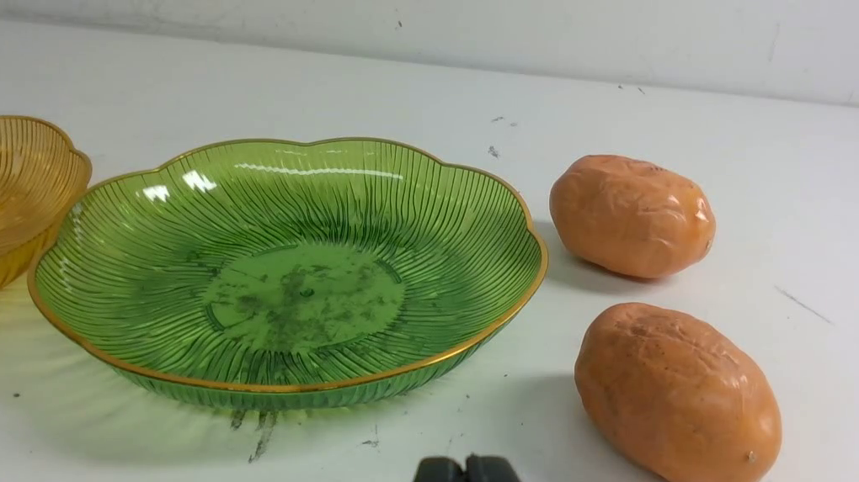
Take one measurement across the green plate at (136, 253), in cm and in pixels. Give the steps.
Physical size ≈ 23.6 cm
Opposite edges: (28, 280), (545, 270)
Size in pixels = sqrt((545 - 28)^2 + (280 - 270)^2) = 517 px
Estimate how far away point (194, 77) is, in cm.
68.8
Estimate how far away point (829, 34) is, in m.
0.668
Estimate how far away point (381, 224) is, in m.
0.463
